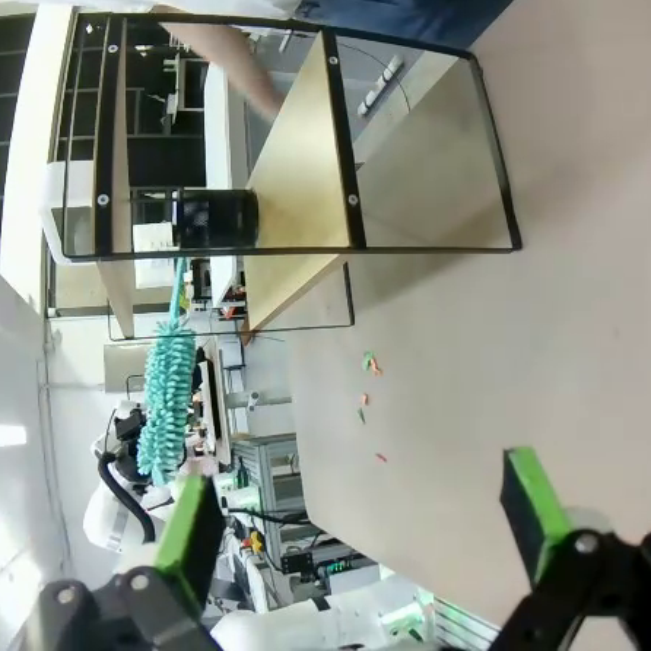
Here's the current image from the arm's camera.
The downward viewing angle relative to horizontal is 19 deg.
